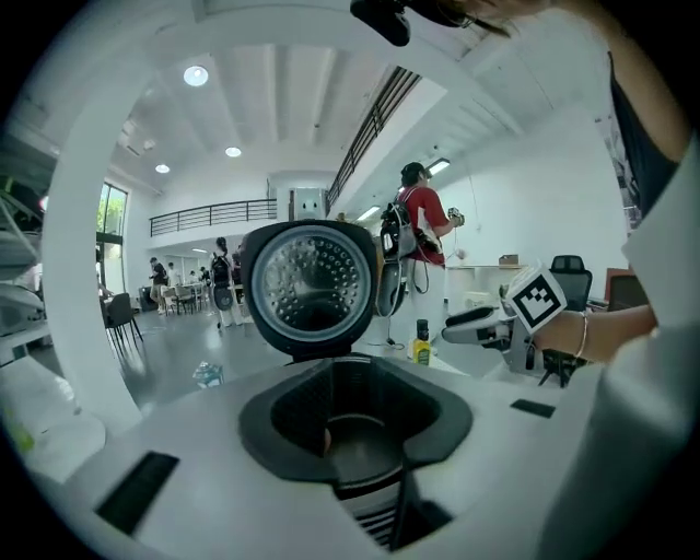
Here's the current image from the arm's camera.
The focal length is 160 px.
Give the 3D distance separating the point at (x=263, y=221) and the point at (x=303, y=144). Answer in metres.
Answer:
Approximately 3.28 metres
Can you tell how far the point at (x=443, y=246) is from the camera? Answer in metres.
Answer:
Approximately 2.75 metres
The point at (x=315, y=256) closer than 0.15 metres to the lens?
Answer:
Nope
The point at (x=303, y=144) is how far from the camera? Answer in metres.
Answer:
Approximately 5.03 metres
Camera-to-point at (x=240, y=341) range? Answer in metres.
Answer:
Approximately 1.87 metres
